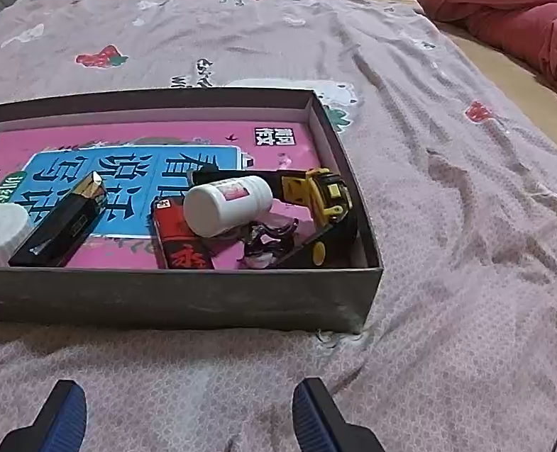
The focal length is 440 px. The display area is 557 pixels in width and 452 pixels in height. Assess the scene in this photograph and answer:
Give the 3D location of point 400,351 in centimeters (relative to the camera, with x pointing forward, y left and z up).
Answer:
(19.1, -5.8, -5.6)

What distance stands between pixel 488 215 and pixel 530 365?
0.429 ft

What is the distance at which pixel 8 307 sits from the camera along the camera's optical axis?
180mm

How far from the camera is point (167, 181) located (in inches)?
11.17

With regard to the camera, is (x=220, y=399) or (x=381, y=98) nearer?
(x=220, y=399)

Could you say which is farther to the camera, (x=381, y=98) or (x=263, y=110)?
(x=381, y=98)

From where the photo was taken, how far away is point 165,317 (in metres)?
0.189

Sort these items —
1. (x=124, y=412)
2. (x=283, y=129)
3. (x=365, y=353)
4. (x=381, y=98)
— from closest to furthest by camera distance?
(x=124, y=412) < (x=365, y=353) < (x=283, y=129) < (x=381, y=98)

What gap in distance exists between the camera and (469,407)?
17.1 cm

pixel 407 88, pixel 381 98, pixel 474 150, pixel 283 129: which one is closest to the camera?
pixel 283 129

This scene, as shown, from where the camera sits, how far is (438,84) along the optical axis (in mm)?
525

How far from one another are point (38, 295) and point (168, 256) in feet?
0.217

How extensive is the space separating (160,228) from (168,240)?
13mm

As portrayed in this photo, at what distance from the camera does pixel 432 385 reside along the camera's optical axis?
17.8cm

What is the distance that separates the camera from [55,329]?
189 mm

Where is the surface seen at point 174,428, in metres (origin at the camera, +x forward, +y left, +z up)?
(0.162, 0.041, -0.084)

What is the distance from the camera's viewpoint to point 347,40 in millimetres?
600

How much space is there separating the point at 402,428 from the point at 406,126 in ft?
0.997

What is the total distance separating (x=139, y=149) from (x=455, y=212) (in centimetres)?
24.0

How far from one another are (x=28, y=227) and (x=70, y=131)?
0.532ft

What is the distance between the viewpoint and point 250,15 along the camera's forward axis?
2.257ft

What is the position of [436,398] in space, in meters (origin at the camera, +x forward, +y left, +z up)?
(0.173, -0.072, -0.072)
